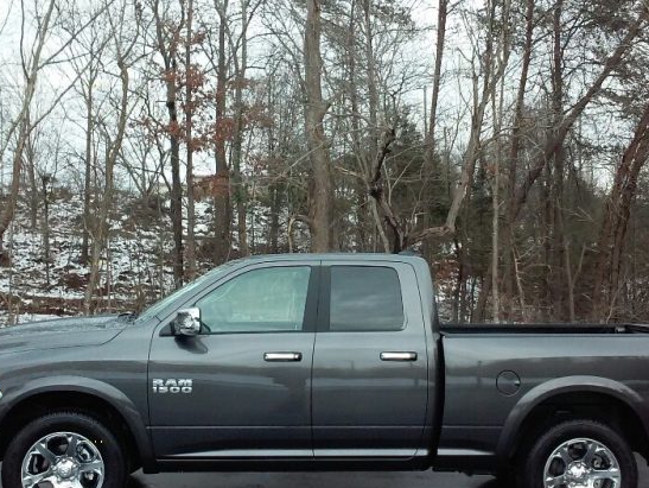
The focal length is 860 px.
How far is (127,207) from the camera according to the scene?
129ft

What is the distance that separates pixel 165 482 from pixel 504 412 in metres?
2.90

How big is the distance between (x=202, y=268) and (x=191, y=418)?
32.0 meters

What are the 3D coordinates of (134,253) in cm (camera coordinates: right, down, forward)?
(-1008, 50, 4588)

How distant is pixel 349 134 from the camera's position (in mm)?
20585

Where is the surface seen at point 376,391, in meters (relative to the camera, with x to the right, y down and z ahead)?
(0.34, 0.95, 5.65)

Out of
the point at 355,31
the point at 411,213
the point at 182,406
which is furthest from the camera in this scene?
the point at 411,213

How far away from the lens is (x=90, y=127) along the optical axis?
110ft

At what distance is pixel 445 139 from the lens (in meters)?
29.9

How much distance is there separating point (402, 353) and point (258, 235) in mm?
34500

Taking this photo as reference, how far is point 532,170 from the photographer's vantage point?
109 ft

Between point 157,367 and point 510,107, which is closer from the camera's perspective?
point 157,367

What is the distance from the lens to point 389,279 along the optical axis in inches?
236

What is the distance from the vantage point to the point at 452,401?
5.67 m

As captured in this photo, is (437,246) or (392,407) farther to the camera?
(437,246)

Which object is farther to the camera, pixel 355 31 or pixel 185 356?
pixel 355 31

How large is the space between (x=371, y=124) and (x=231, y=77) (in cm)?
1232

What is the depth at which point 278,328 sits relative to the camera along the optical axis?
5.83m

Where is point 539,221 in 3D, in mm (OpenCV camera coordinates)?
(9548, -1007, 38288)

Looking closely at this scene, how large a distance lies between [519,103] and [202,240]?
650 inches

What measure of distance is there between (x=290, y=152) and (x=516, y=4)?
941 centimetres

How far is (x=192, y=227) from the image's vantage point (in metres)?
31.0

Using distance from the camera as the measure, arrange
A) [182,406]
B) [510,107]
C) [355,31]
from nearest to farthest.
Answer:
[182,406] → [355,31] → [510,107]
